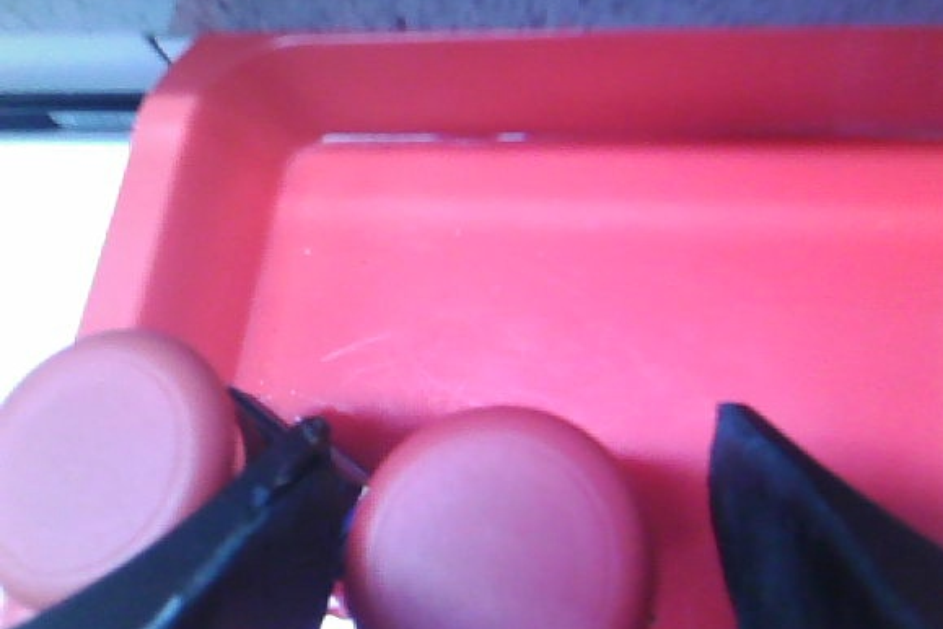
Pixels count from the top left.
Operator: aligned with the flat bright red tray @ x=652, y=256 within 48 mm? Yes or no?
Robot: Yes.
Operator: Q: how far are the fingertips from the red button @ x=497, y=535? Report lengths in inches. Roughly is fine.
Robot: 1
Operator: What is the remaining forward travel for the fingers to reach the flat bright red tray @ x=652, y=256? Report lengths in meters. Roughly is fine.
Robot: 0.08
